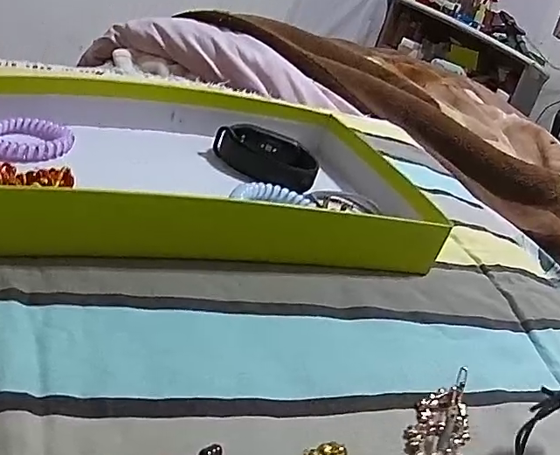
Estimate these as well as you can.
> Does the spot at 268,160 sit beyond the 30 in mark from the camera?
Nope
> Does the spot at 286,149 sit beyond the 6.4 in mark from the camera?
Yep
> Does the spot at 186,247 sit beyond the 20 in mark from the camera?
Nope
